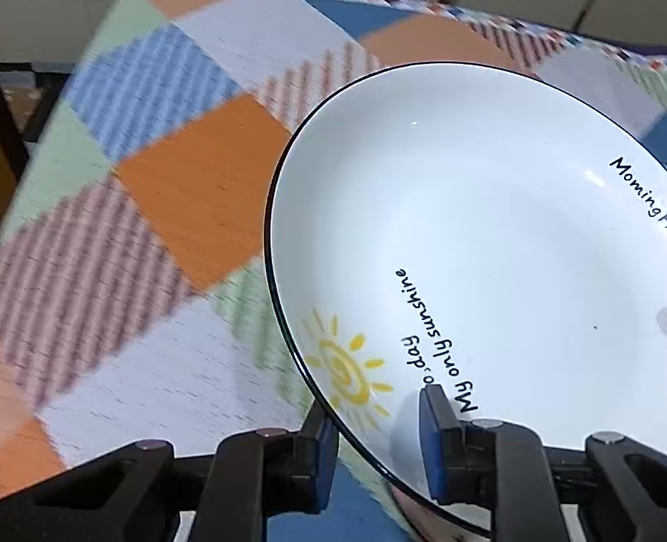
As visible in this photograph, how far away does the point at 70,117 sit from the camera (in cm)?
39.1

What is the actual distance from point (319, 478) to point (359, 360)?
0.227 ft

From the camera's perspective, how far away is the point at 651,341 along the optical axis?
0.20m

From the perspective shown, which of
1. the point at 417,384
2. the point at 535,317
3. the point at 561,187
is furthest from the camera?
the point at 561,187

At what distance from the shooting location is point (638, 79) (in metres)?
0.52

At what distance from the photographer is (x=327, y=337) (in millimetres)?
166

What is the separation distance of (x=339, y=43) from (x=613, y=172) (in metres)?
0.32

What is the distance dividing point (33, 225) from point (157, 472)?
0.31 m

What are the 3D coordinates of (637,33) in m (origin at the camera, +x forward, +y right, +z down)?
(1.231, 0.805, -0.648)

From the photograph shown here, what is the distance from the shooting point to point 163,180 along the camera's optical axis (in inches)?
14.55

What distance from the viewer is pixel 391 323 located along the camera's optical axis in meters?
0.18

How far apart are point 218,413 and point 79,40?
142.1cm

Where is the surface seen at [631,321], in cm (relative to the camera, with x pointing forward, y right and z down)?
(20.1, 12.0, 2.1)

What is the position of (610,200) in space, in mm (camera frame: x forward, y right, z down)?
(222, 122, -31)

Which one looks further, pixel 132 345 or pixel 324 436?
pixel 132 345

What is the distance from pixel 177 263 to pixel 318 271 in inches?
7.46

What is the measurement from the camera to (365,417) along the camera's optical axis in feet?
0.51

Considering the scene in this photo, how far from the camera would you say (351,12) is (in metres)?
0.50

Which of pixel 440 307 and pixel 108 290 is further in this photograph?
pixel 108 290

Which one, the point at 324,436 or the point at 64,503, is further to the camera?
the point at 324,436

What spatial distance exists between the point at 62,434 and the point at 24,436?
0.082ft

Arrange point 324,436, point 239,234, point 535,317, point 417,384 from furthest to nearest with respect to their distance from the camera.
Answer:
point 239,234
point 535,317
point 417,384
point 324,436

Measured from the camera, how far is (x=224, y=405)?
0.30 meters
